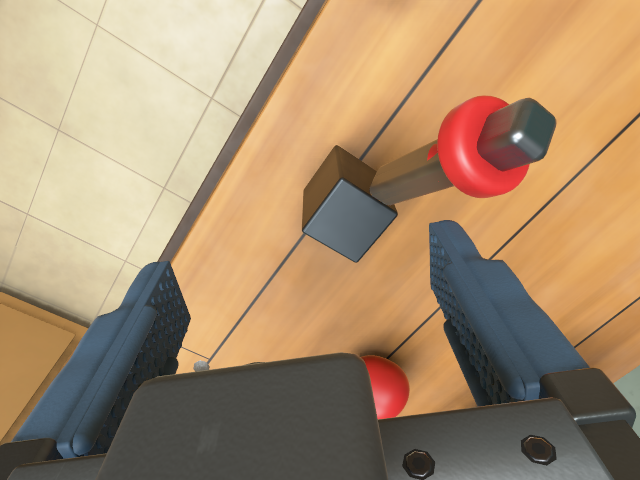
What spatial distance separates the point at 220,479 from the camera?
42mm

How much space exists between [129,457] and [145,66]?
3.809ft

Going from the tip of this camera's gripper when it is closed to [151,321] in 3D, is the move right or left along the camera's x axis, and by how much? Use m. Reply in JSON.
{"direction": "left", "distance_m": 0.045}

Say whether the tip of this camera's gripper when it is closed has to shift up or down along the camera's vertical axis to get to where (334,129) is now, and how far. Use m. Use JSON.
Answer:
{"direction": "up", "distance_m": 0.083}

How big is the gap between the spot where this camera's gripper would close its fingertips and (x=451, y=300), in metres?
0.055

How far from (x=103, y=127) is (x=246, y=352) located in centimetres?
98.5

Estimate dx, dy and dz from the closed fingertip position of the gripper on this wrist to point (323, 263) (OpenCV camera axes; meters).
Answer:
(0.009, 0.005, 0.159)

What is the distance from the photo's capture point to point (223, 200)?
28.9 centimetres

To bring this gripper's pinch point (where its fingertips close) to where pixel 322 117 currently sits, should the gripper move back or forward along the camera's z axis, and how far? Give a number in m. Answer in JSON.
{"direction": "forward", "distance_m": 0.104}

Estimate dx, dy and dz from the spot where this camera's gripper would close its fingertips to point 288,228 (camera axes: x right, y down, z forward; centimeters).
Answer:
(-1.7, -2.1, 14.3)

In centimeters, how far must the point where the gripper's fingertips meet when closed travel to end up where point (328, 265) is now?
16.1

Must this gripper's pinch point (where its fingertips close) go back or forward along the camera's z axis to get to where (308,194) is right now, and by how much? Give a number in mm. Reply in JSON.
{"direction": "forward", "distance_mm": 106}

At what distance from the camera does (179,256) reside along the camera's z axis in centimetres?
31.1

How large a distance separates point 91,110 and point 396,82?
107.6cm

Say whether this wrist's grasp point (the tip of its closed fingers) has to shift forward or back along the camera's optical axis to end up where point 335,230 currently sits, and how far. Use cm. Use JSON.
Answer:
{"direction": "forward", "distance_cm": 7.6}

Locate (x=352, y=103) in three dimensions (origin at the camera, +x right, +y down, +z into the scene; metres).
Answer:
(0.020, -0.085, 0.258)

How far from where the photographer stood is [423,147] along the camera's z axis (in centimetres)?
17.7

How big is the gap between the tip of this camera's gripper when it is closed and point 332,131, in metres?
0.137

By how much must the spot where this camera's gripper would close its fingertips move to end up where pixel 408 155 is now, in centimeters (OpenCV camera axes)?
(4.6, -5.0, 2.9)

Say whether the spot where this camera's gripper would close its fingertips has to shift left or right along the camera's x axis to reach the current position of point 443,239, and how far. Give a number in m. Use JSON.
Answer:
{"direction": "right", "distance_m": 0.047}
